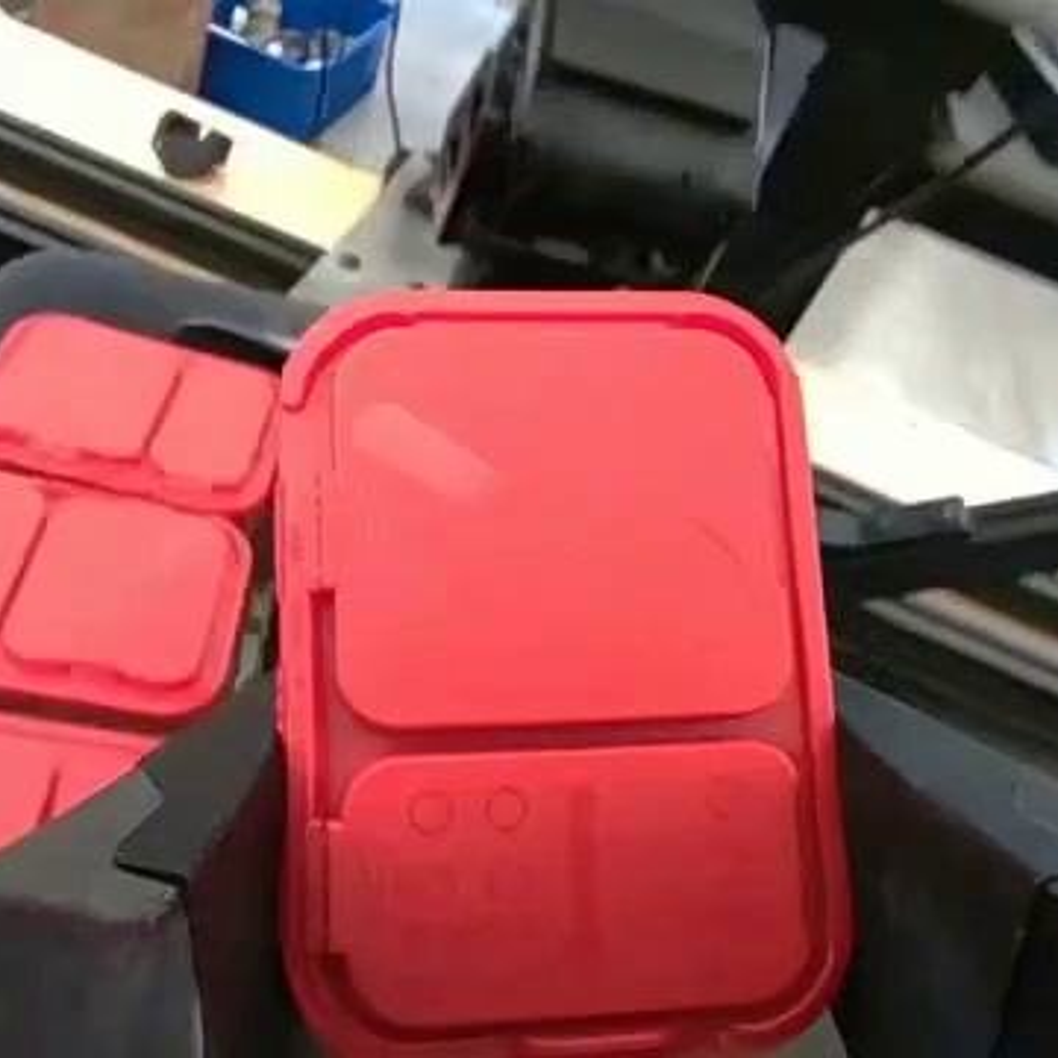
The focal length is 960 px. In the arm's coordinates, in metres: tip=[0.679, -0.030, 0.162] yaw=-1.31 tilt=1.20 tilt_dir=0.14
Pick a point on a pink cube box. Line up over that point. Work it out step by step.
Pink cube box: pixel (533, 662)
Where the gripper would land: (542, 704)
Gap right in the picture ≈ -0.011 m
Gap up in the picture ≈ -0.018 m (measured in the arm's xy plane; from this camera angle, the point appears above the landing spot)
Picture right, in the arm's axes = (cos(yaw), sin(yaw)) = (cos(-1.31), sin(-1.31)) = (0.258, -0.966)
Picture up, in the arm's axes = (-sin(yaw), cos(yaw)) = (0.966, 0.258)
Move = gap right × picture right + gap up × picture up = -0.011 × (0.258, -0.966) + (-0.018) × (0.966, 0.258) = (-0.020, 0.006) m
Goal = tip + move = (0.679, -0.030) + (-0.020, 0.006) = (0.659, -0.024) m
Length of the move = √((-0.020)² + 0.006²) = 0.021 m
Lined up before the move (within 0.02 m)? 0.021 ≥ 0.02, so no
